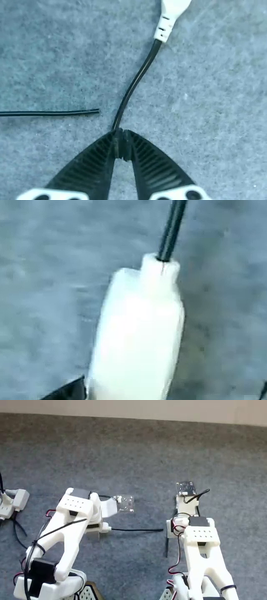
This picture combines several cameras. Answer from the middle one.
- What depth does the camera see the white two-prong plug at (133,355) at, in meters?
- About 0.119 m
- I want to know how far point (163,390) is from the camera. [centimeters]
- About 12.2 cm
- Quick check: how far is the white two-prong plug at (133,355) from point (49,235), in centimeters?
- About 4.4 cm
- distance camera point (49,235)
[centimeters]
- About 13.1 cm
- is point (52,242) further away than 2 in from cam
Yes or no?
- Yes
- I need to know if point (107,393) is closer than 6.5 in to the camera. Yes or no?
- Yes
